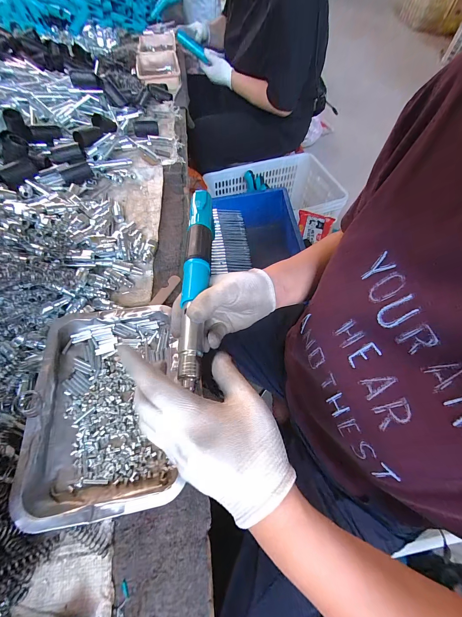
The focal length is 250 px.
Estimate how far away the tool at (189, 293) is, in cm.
31.0
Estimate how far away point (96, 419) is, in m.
0.319
